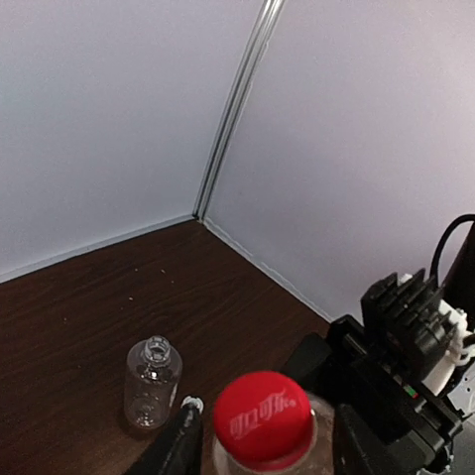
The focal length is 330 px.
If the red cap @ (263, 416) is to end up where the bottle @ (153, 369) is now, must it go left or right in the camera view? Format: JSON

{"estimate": "left"}

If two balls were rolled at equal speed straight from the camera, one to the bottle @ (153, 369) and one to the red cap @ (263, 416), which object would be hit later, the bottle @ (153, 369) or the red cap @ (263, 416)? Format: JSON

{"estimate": "the bottle"}

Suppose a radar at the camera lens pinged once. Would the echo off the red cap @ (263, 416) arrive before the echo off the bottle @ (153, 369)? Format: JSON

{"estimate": "yes"}

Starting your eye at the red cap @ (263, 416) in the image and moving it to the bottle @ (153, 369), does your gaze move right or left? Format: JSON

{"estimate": "left"}

